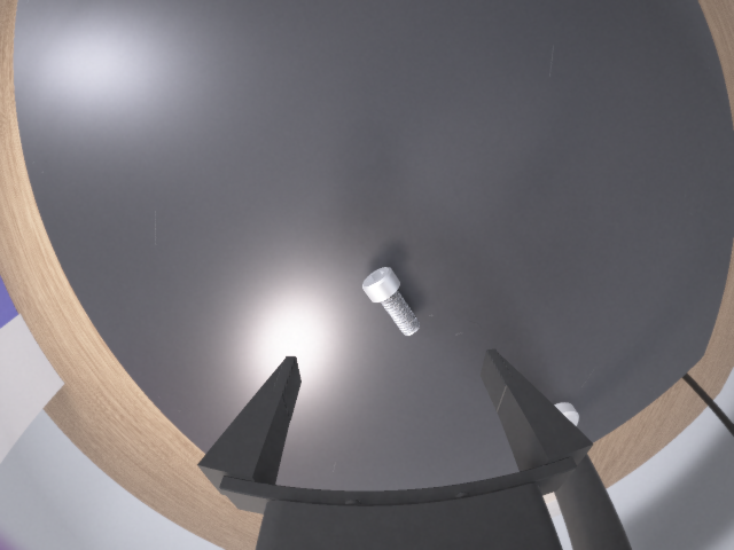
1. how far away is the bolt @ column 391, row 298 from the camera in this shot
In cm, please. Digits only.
20.2
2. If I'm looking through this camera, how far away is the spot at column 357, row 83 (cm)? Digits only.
16.1
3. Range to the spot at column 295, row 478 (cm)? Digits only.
34.4
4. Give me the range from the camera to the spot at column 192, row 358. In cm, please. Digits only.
25.1
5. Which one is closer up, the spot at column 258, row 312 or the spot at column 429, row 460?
spot at column 258, row 312
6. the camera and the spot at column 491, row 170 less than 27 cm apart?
yes
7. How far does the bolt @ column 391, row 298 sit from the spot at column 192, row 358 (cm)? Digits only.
21.7
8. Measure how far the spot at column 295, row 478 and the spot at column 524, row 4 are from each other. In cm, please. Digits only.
60.4
